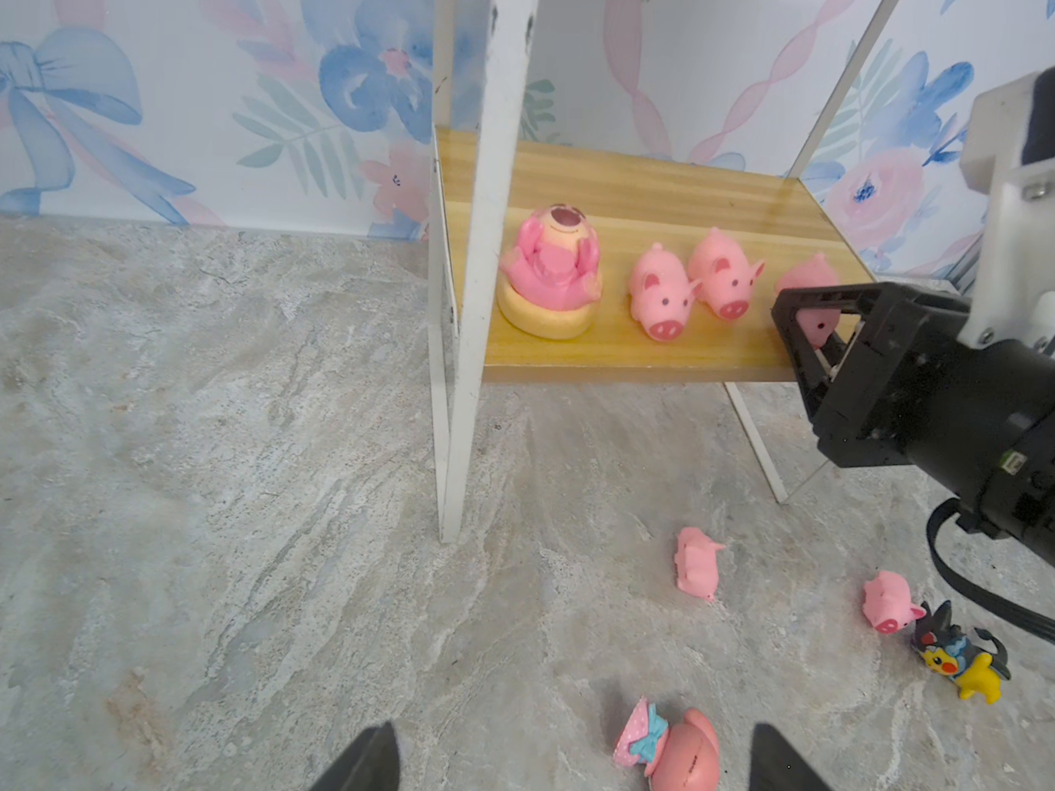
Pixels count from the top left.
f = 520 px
As seen in the photo, which lies farther from the camera: the pig near column 722, row 270 or the toy near column 547, row 296? Format: JSON -> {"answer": "pig"}
Estimate the real-world distance between the toy near column 547, row 296 and the pig near column 722, row 270. Measure in centimeters. Format: JSON -> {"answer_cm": 10.6}
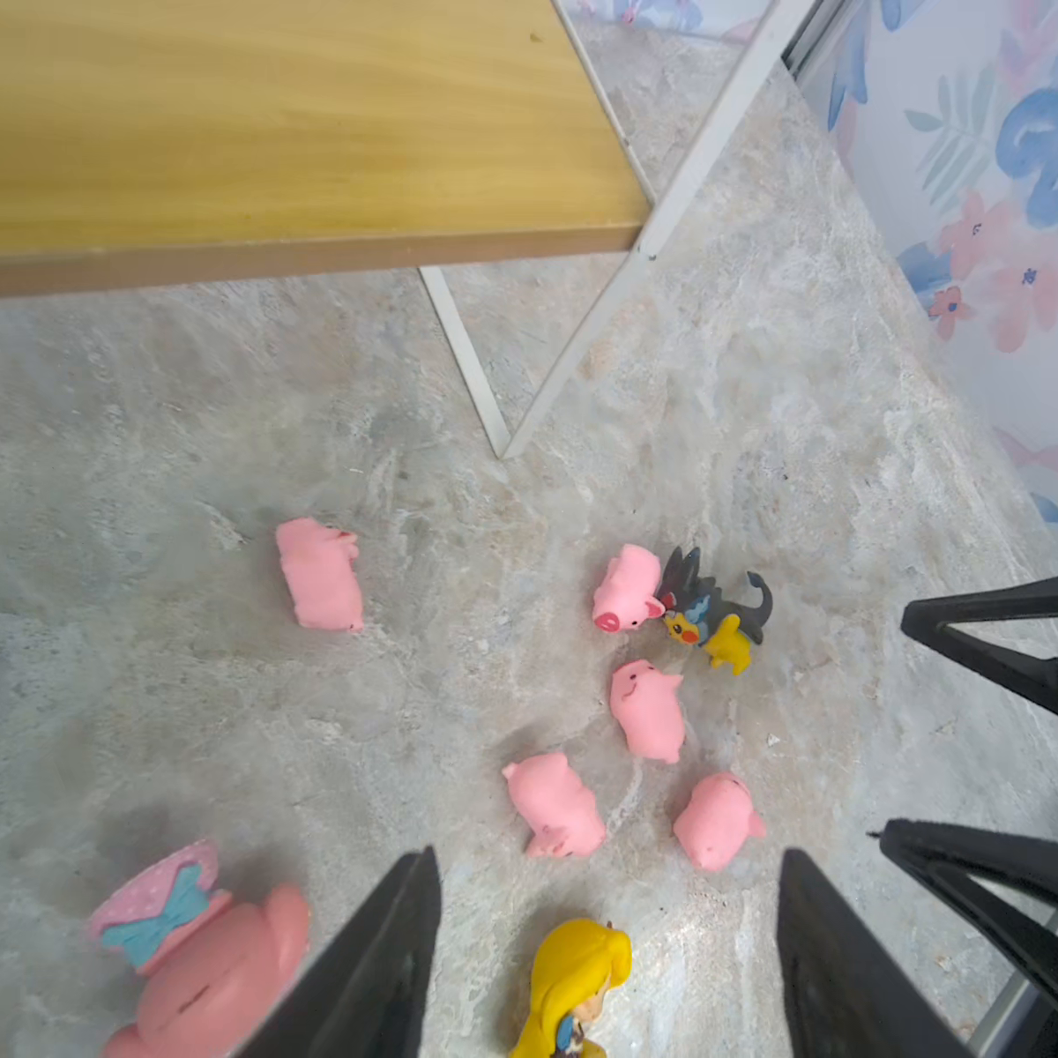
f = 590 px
As seen in the photo, which lies farther from the camera: the blue bow near column 145, row 935 or the pink bear figurine near column 720, row 821? Format: JSON -> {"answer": "pink bear figurine"}
Estimate the real-world distance between the blue bow near column 145, row 935 and the pink bear figurine near column 720, row 821. Measure in centimeters. Format: JSON -> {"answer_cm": 22.0}
